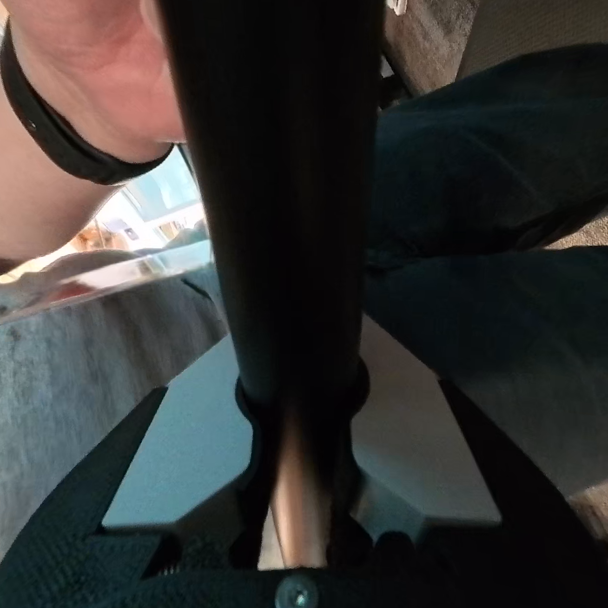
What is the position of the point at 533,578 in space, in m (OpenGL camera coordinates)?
(0.034, -0.041, -0.052)

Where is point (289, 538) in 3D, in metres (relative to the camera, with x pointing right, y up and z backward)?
(-0.004, -0.070, -0.104)

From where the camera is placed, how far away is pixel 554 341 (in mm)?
225

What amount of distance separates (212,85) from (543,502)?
82mm

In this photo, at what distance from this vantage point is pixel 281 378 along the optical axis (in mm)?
73

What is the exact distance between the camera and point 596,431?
22.7 cm

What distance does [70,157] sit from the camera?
173mm

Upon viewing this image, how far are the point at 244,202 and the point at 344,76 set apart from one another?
0.064 feet

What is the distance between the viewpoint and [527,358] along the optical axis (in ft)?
0.736

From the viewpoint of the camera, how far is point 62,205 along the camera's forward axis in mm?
207

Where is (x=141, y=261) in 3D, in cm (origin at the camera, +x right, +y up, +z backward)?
(-11.4, 2.8, -26.7)

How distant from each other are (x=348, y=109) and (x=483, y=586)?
6.8 centimetres

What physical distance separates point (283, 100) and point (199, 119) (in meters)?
0.012

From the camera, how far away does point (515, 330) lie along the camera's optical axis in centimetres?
22.9

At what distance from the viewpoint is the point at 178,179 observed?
15.146 ft

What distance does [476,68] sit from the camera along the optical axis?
118.2 centimetres
